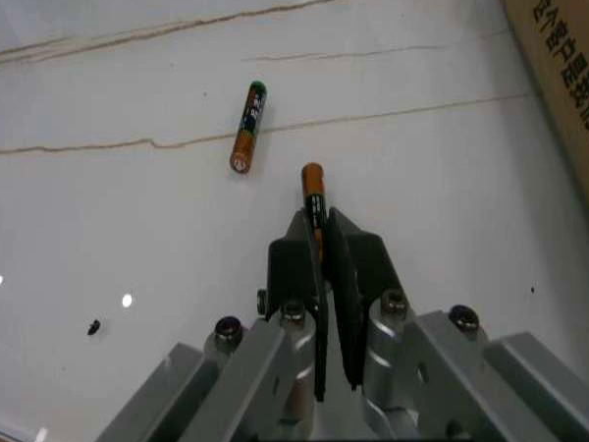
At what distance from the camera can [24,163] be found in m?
0.178

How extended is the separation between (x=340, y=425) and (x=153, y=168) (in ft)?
0.420

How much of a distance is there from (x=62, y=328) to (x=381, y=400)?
12.5 cm

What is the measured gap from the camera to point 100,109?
0.193 m

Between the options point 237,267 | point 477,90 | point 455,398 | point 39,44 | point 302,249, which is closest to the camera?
point 455,398

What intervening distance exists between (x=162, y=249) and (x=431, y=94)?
0.143 metres

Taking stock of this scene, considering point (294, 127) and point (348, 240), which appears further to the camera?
point (294, 127)

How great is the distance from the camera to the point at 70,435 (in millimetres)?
106

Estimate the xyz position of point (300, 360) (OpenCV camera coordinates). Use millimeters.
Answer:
(2, 27, 81)

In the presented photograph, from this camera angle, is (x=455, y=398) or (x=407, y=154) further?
(x=407, y=154)

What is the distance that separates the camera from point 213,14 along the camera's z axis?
0.230 meters

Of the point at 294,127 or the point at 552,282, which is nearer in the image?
the point at 552,282

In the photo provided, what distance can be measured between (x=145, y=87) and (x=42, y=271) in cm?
10.1

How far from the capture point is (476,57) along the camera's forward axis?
17.5 cm

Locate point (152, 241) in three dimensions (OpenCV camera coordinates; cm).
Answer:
(-6.4, 0.7, 14.1)

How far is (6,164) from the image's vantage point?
0.588 feet

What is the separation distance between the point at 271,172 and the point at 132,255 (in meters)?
0.069

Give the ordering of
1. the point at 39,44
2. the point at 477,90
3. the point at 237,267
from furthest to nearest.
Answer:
the point at 39,44 → the point at 477,90 → the point at 237,267

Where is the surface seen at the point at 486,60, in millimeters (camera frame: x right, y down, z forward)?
(103, -64, 173)

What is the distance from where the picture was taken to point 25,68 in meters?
0.228

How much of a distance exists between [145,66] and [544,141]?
0.742ft

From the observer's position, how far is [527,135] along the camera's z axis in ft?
0.477

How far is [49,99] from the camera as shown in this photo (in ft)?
0.674
